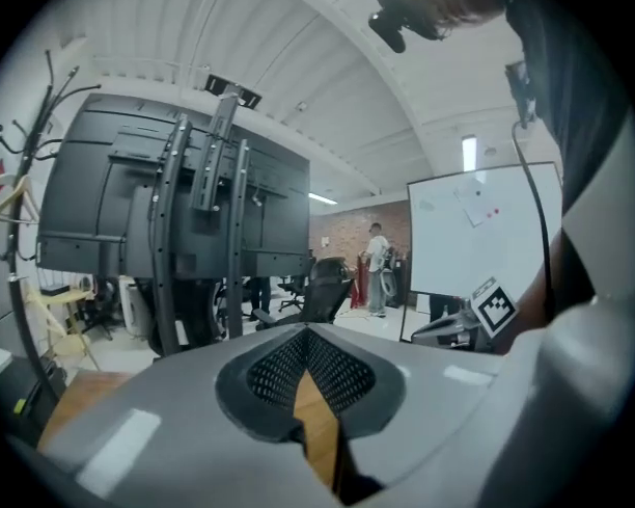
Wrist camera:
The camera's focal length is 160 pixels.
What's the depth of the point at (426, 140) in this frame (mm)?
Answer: 1759 mm
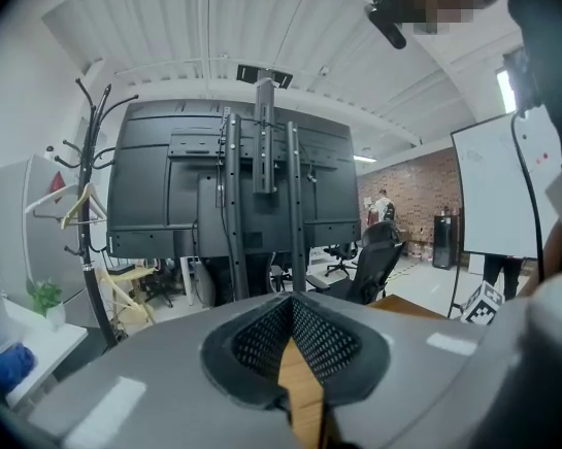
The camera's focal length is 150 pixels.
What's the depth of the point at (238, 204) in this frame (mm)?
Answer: 465 mm
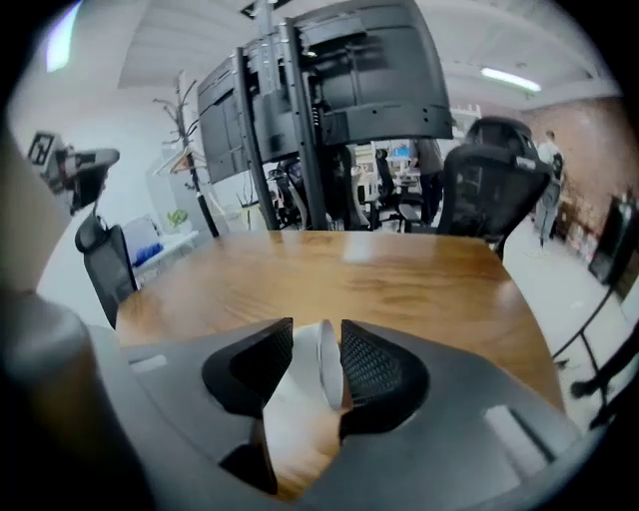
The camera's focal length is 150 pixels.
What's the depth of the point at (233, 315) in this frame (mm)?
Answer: 211 mm
